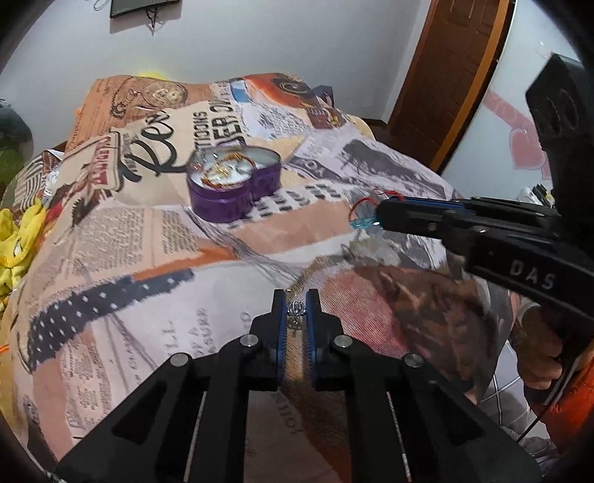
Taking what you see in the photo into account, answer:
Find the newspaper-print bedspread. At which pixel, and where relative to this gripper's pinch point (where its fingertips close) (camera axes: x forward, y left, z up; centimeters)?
(111, 238), offset (-0.1, 13.9, 3.6)

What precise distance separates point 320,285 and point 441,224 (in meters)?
0.09

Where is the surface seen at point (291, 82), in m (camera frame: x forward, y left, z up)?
(0.662, 0.022, 0.551)

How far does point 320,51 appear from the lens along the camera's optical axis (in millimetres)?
1204

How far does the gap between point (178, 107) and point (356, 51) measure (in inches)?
63.98

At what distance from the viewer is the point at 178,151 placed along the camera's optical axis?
259 mm

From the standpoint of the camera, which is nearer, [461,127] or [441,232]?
[441,232]

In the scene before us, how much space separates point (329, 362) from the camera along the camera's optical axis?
0.232 feet

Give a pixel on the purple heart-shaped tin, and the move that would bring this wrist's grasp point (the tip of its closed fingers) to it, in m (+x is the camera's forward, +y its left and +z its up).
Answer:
(234, 190), offset (0.050, 0.052, 0.076)

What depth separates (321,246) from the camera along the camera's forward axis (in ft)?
0.61

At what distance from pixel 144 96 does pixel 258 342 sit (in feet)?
2.00

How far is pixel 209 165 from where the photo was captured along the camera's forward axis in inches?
8.87

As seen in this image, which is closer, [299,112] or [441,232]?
[441,232]

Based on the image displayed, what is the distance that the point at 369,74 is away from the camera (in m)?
1.51

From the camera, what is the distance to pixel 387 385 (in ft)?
0.20

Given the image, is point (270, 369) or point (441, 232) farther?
point (441, 232)

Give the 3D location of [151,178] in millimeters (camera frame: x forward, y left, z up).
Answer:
(218, 169, 71)

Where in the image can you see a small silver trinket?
[296,308]

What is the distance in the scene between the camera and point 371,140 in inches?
14.14

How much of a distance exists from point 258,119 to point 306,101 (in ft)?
1.25
